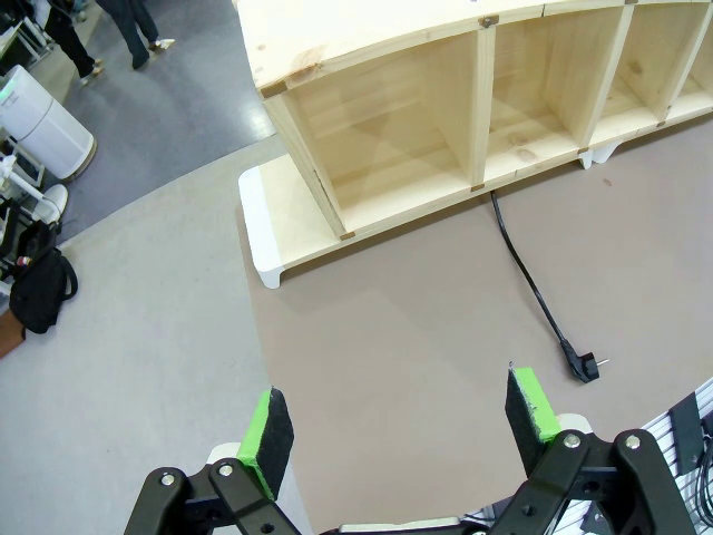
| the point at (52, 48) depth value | 3487mm |
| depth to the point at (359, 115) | 589mm |
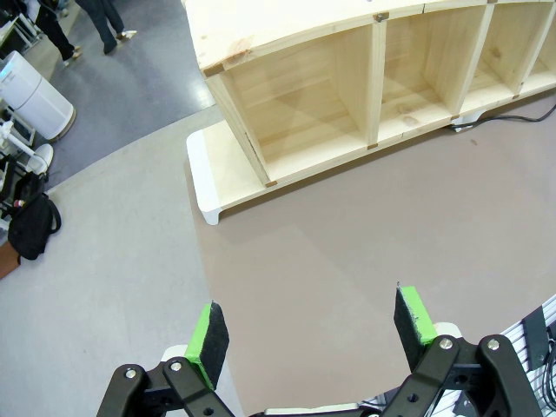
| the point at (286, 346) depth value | 500mm |
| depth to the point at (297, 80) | 577mm |
